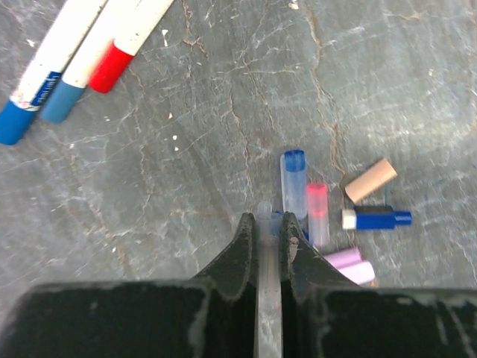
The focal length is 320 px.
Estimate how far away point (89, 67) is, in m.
0.185
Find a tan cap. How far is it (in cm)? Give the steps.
Position in the image: (379, 174)
Edge pixels: (348, 196), (391, 166)
Size in the image = sqrt((391 - 348)^2 + (196 - 166)^2) = 52 px
Actual size ≈ 3.1 cm
Depth = focal length * actual size / size in the image = 320 * 3.1 / 52 = 19.1 cm
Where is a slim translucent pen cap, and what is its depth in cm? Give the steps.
Position in the image: (316, 188)
Edge pixels: (316, 182), (320, 246)
Size in the image = sqrt((320 - 316)^2 + (246 - 182)^2) = 64 px
Actual size ≈ 4.1 cm
Depth = focal length * actual size / size in the image = 320 * 4.1 / 64 = 20.5 cm
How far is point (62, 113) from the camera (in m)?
0.198
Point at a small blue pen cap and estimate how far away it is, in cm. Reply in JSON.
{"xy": [15, 118], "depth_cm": 19.5}
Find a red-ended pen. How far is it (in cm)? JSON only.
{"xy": [138, 25], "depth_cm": 17.3}
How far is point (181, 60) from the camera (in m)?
0.186
